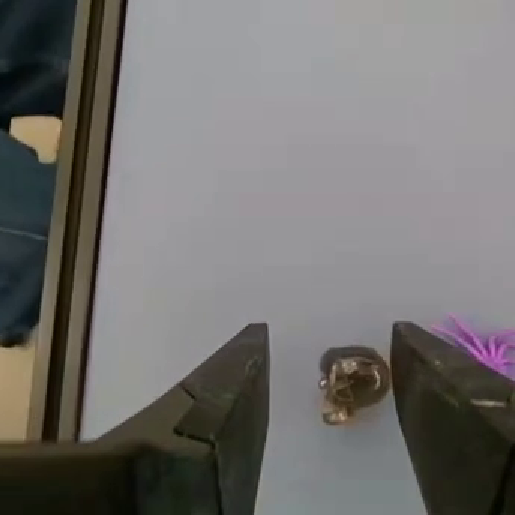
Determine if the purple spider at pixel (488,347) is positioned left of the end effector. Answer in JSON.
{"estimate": false}

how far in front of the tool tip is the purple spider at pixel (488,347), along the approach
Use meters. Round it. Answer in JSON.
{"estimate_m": 0.03}

